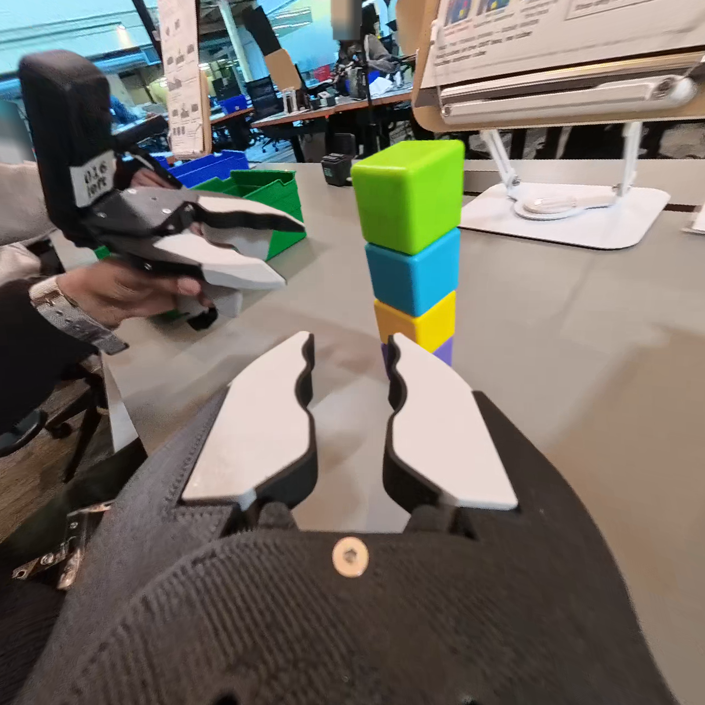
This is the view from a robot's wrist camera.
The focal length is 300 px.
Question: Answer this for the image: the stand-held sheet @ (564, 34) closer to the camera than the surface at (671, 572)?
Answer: No

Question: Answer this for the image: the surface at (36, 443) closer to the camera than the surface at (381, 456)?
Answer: No

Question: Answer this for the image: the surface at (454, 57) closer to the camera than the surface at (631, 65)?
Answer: No

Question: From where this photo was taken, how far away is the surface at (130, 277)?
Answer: Around 24.2 centimeters

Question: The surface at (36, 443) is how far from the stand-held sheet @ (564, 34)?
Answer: Around 210.4 centimeters

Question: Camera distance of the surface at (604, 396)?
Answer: Around 21.1 centimeters

